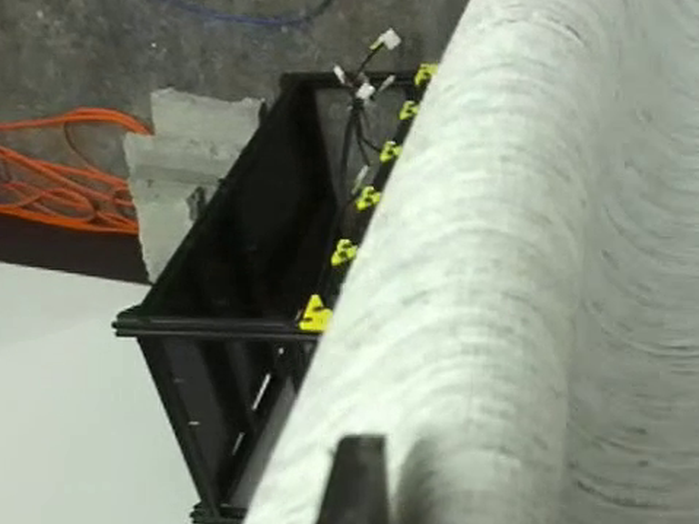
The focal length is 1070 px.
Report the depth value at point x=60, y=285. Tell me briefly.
From where the picture was taken, point x=60, y=285 is about 189.9 cm away.

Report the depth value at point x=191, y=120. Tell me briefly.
From where the picture was taken, point x=191, y=120 is about 182.0 cm away.

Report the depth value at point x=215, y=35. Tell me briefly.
From where the picture was taken, point x=215, y=35 is about 174.9 cm away.

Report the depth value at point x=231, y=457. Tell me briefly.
From where the picture was taken, point x=231, y=457 is about 149.9 cm away.

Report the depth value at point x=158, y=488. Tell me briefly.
From where the picture was taken, point x=158, y=488 is about 153.1 cm away.

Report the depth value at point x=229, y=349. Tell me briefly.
From where the picture was taken, point x=229, y=349 is about 146.9 cm away.

